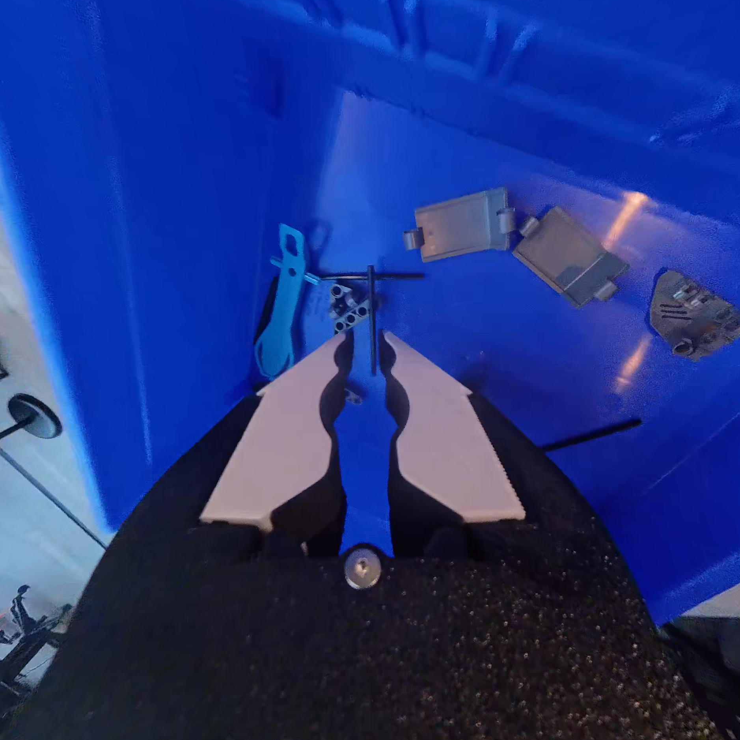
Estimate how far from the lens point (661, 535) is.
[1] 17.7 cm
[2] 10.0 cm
1
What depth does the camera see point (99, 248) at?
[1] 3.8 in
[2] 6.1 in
1
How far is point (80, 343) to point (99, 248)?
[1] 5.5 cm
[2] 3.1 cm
2
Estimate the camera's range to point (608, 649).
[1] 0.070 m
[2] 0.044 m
2
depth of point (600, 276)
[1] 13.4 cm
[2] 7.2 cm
1
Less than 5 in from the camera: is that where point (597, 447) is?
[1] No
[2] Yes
1
